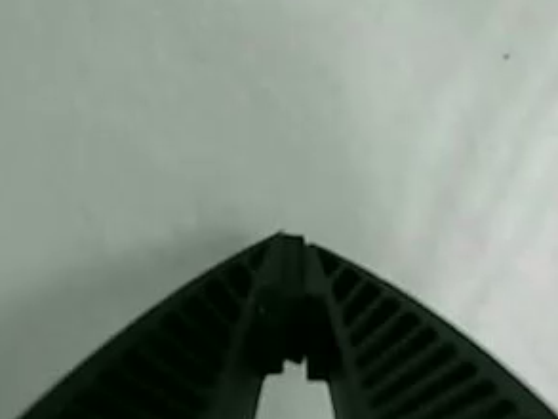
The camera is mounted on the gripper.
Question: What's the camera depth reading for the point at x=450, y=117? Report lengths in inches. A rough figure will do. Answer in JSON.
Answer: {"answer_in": 5}

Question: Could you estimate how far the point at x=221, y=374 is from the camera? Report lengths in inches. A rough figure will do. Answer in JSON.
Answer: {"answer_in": 4}

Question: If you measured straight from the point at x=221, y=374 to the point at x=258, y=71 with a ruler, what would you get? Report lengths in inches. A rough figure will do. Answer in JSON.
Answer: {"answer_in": 2}

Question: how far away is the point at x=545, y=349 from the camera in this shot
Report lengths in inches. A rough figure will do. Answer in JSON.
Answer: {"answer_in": 5}

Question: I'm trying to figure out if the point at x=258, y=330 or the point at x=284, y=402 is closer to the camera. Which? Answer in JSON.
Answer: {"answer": "point at x=258, y=330"}

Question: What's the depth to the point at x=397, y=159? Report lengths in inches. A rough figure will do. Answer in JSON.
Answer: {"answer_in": 5}

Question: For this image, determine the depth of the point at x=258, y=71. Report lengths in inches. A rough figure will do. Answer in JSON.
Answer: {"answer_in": 5}

